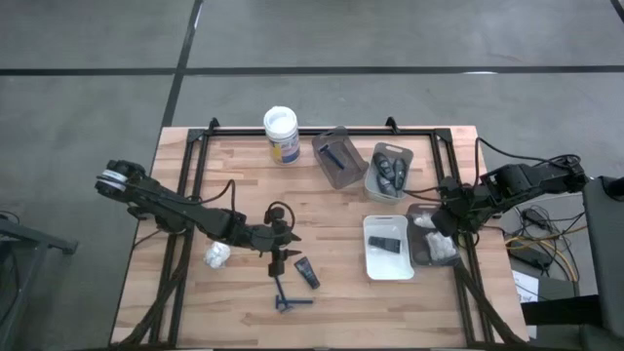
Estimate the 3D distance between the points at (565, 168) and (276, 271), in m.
0.727
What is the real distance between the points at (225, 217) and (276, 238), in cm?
13.6
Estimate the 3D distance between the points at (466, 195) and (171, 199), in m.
0.657
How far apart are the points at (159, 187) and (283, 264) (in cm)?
35.4
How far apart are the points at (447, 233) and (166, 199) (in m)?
0.669
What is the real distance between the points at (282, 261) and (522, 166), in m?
0.606
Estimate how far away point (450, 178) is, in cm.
81.4
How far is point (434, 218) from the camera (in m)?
0.776
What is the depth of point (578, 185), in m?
0.757
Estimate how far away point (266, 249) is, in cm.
82.1
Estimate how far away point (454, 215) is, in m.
0.796
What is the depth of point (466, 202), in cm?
68.5
